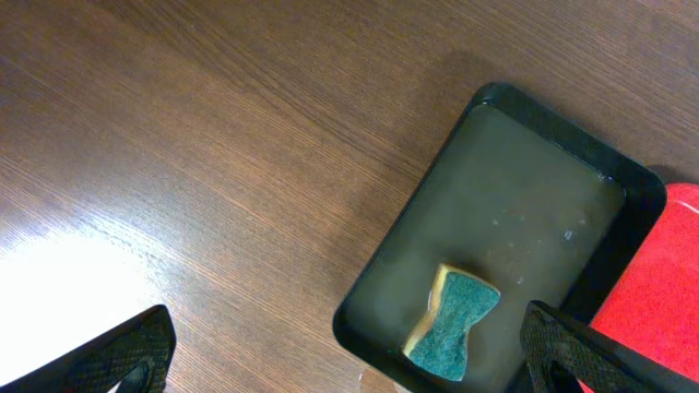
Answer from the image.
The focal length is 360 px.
**Would shifting the gripper slightly rightward, as seen by the camera, bring it nearer to the yellow-and-green sponge near (453, 325)?**
yes

**Would the yellow-and-green sponge near (453, 325) survive a crop that discards everything to the right of the gripper?**
no

